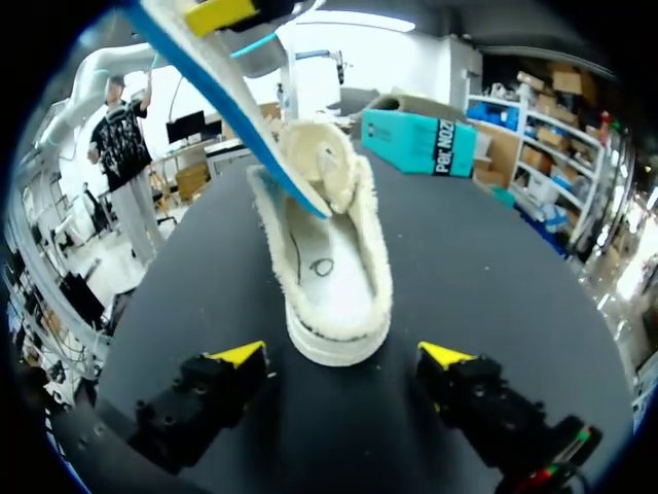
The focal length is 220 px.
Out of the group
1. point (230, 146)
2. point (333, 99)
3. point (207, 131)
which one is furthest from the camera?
point (333, 99)

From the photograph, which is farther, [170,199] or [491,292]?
[170,199]

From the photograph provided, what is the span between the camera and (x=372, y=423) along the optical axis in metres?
0.11

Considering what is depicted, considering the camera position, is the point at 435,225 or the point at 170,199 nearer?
the point at 435,225

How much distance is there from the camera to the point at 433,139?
1.350ft

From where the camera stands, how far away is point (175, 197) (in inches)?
88.29

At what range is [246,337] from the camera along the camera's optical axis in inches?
6.05

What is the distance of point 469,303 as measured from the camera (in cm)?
17.9

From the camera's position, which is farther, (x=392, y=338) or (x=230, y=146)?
(x=230, y=146)

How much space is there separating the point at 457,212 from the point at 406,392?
0.30 metres

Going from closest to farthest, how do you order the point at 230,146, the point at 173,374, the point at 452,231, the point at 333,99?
the point at 173,374 < the point at 452,231 < the point at 230,146 < the point at 333,99

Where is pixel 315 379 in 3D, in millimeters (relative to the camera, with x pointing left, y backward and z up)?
(19, -132, -79)

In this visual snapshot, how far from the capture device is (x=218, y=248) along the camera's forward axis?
0.795 ft

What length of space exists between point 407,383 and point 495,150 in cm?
248.7

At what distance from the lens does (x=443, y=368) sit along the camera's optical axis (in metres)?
0.08

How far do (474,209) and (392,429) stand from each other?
0.38 metres

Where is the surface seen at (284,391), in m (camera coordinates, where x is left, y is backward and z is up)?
(0.039, -0.123, -0.086)

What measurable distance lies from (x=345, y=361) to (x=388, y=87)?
3856mm

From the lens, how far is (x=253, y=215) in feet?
1.00

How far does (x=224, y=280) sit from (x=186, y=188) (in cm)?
299.3

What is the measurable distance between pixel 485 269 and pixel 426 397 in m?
0.17

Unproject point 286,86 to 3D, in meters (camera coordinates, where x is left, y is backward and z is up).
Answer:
(0.433, -1.202, 1.353)

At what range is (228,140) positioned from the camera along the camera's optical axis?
125.7 cm
